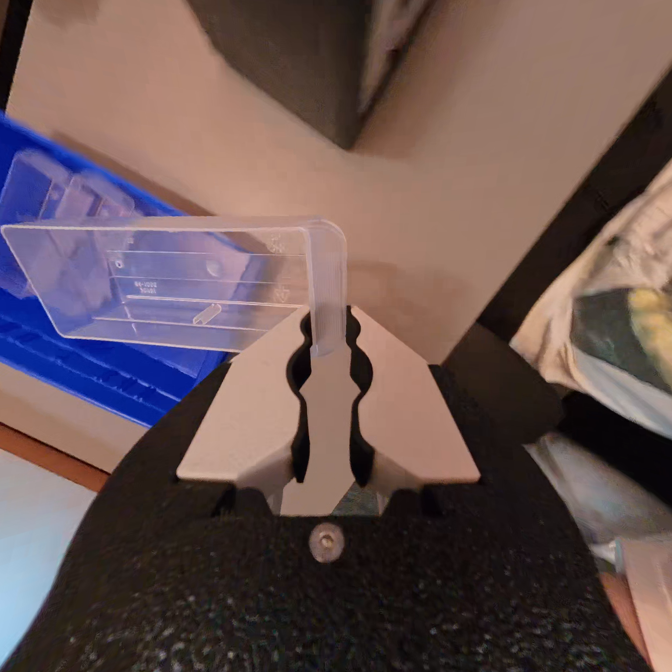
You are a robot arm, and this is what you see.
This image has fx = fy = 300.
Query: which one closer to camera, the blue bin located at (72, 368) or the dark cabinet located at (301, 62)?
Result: The dark cabinet.
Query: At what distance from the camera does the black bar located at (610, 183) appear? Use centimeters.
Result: 38 centimetres.
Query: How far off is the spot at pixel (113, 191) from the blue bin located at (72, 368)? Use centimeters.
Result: 19 centimetres.
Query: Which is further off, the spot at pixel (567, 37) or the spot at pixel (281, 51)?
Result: The spot at pixel (567, 37).
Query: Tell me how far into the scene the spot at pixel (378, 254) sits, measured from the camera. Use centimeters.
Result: 36 centimetres.
